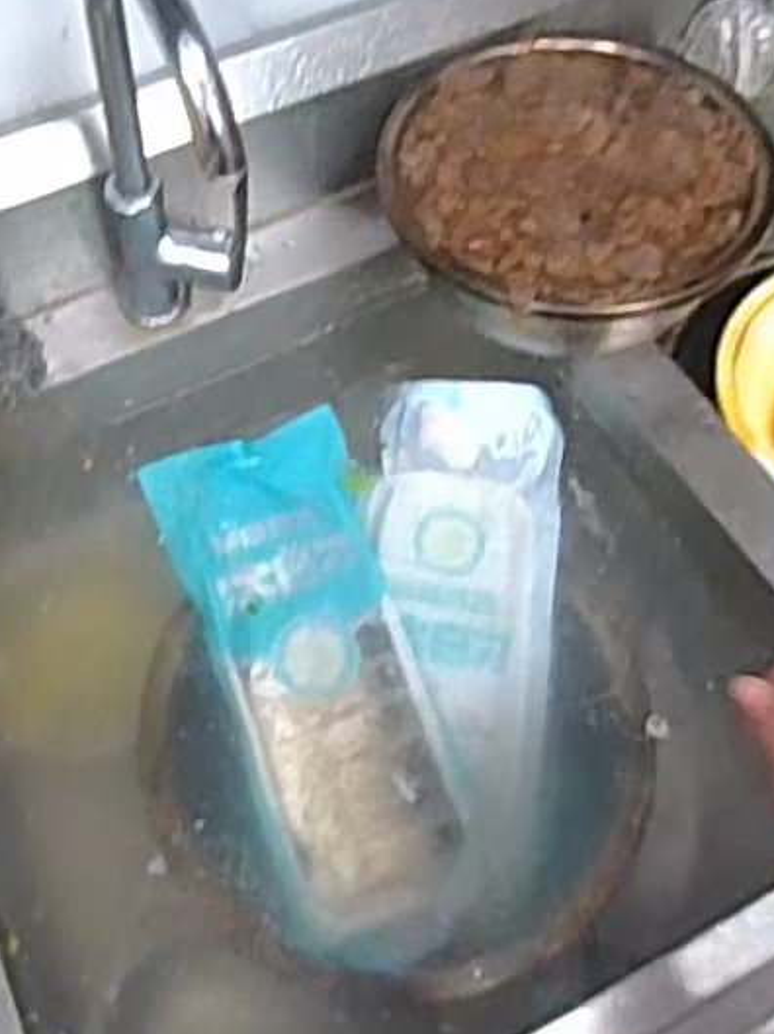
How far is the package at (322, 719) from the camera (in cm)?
87.0
